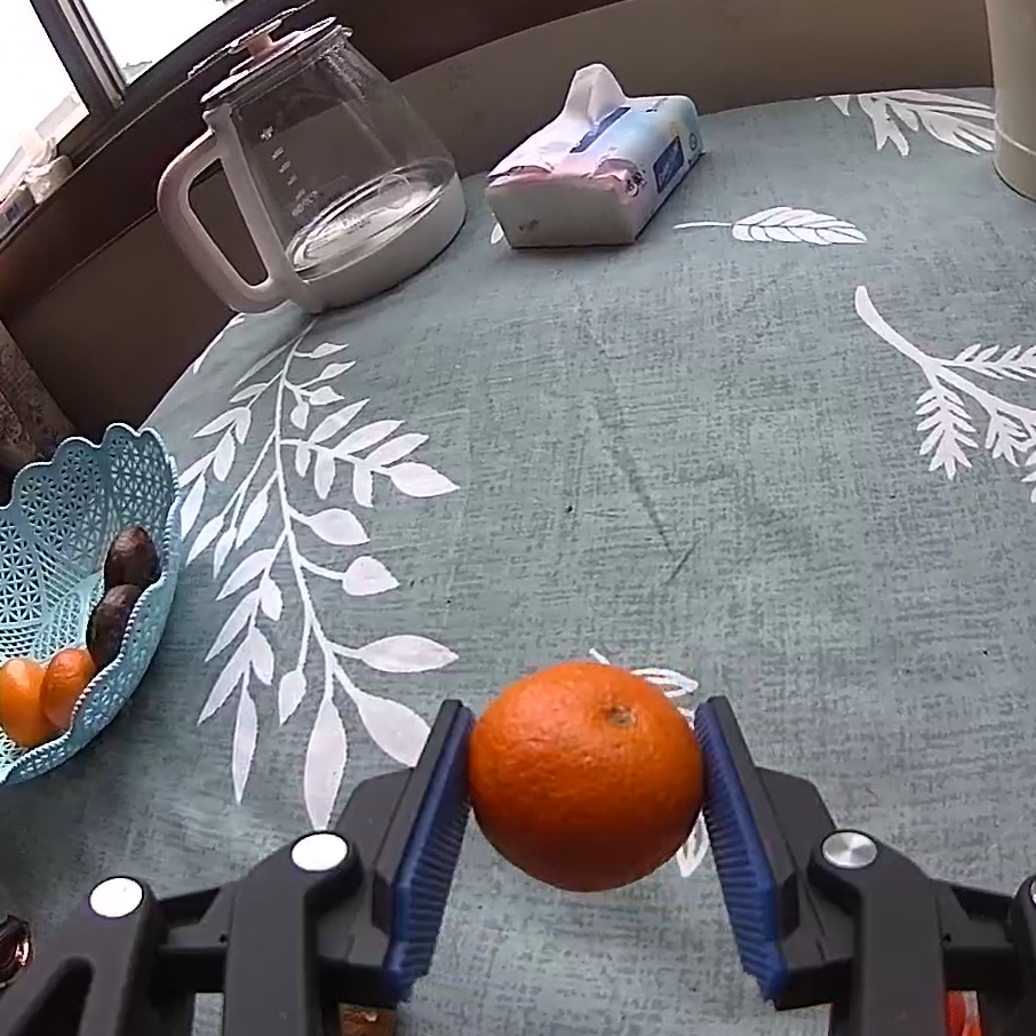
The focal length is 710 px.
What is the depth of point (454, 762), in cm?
10.3
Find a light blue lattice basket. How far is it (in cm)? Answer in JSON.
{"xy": [22, 584], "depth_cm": 32.3}
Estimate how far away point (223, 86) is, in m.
0.346
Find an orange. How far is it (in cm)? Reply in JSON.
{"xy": [588, 781], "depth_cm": 9.8}
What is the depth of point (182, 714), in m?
0.257
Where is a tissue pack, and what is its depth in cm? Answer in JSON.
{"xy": [581, 182], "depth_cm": 35.2}
